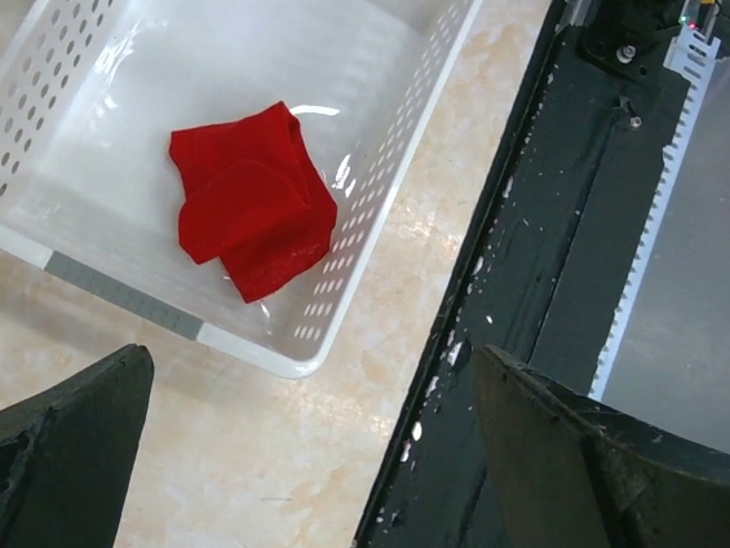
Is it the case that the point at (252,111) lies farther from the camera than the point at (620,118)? no
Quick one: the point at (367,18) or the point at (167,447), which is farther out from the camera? point at (367,18)
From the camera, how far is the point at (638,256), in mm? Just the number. 449
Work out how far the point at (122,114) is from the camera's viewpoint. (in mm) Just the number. 346
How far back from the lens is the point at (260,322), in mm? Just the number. 360
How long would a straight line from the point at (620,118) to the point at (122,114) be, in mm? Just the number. 369
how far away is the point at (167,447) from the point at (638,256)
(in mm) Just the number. 372
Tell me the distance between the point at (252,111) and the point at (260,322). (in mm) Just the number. 141
